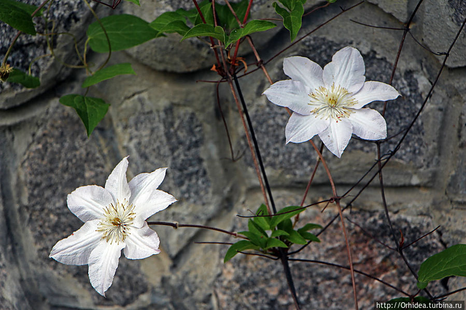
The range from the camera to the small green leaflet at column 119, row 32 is 60.9 centimeters.
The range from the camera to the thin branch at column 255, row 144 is 56.0 centimeters.
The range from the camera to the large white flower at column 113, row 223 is 51.5 centimeters.
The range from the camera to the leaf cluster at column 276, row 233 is 53.1 centimeters.
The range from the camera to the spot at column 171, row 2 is 64.9 centimeters.
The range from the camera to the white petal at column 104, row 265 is 50.8 centimeters.
